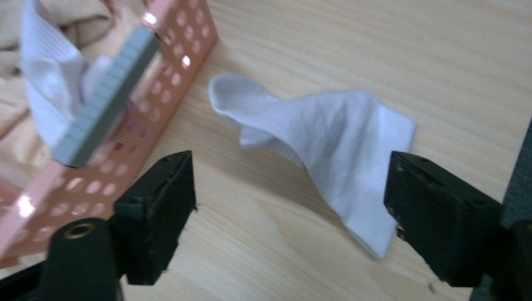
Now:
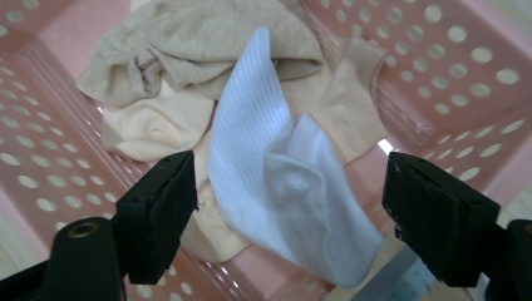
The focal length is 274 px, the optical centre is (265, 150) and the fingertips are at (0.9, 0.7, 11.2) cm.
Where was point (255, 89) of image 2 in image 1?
[41, 43]
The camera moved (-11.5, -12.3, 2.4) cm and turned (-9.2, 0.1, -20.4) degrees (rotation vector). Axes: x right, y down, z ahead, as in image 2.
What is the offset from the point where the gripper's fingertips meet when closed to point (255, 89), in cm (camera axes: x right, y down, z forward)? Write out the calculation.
Match in image 1: (41, 43)
Lens distortion: small
Without the rotation = (41, 43) rotated by (9.2, -0.1, 20.4) degrees = (81, -94)
Disparity in y = -94 - 89 = -183 px
Pixels from centre = -94 - 150 = -244 px
Depth = (focal length * move down - pixels from centre * move ahead) / disparity = (274 * (-12.3) - (-244) * 2.4) / (-183) = (-3370.2 - (-585.6)) / (-183) = -2784.6 / (-183) = 15.2 cm
Right of the camera = (x - centre x) * depth / focal length = (255 - 265) * 15.2 / 274 = -0.6 cm
Down from the camera = (y - centre y) * depth / focal length = (89 - 150) * 15.2 / 274 = -3.4 cm
From the fingertips = (right, down, depth) - fingertips = (-0.6, -3.4, 15.2) - (0.9, 0.7, 11.2) = (-1.5, -4.1, 4.0) cm
If I closed now, would that point be between the fingertips? no
